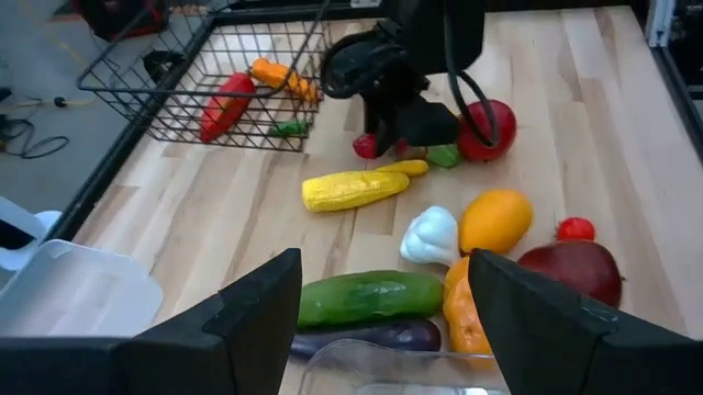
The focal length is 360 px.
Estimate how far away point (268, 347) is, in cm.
7.8
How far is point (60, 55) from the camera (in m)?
2.528
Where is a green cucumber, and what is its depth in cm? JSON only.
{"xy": [367, 296], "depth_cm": 31.5}
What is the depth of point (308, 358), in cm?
30.7
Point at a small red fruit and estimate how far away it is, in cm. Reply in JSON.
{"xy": [575, 229], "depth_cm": 33.0}
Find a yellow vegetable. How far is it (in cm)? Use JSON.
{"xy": [341, 191], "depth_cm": 38.8}
